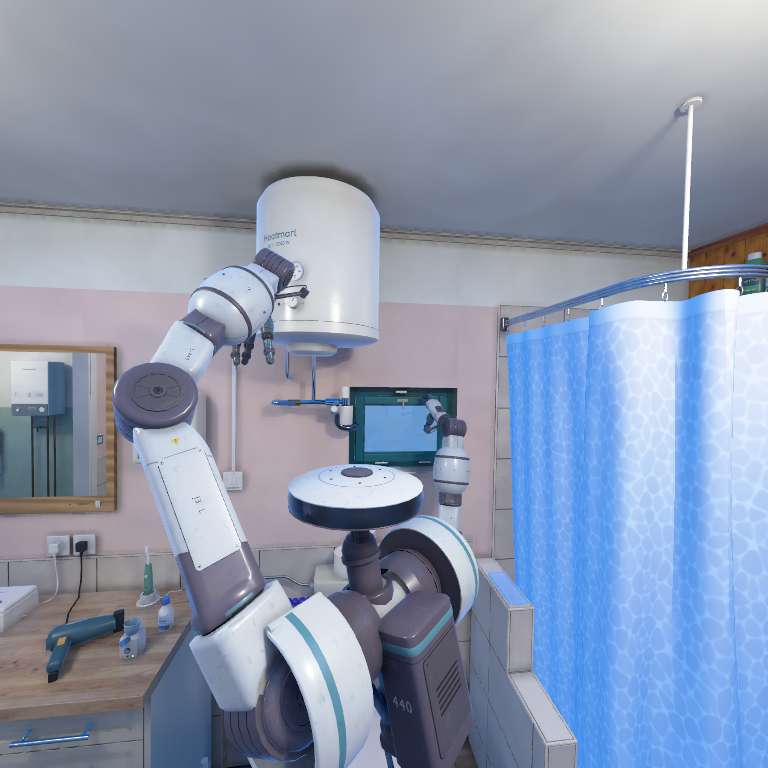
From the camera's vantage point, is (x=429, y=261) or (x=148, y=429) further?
(x=429, y=261)

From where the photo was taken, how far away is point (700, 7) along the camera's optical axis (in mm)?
600

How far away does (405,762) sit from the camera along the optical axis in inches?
20.51

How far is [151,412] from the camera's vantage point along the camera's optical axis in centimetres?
51.1

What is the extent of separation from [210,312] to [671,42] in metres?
1.051

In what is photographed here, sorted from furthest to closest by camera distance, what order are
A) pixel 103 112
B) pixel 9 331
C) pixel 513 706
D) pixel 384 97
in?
pixel 9 331, pixel 513 706, pixel 103 112, pixel 384 97

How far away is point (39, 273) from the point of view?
4.563ft

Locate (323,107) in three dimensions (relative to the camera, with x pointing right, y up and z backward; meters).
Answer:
(-0.151, 0.691, -0.840)

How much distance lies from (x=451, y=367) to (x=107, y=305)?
1529 mm

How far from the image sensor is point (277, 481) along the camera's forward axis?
153.1cm

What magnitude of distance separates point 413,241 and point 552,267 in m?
0.706

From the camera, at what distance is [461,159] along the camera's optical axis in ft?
3.387

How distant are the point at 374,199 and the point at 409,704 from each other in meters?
1.415

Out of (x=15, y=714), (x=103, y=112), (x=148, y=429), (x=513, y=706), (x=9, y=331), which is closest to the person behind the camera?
(x=148, y=429)

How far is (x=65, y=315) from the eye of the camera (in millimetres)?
1407

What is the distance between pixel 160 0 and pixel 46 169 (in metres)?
0.888

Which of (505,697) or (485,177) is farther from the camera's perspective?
(505,697)

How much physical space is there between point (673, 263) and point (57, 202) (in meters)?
2.831

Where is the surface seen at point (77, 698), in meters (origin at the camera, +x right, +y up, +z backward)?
(-0.886, -0.909, -0.972)

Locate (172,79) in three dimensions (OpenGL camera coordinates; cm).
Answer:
(-48.2, 69.4, -76.7)

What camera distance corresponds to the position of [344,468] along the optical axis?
65.6cm

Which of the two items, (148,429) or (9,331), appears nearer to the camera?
(148,429)

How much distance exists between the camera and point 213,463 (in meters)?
0.537
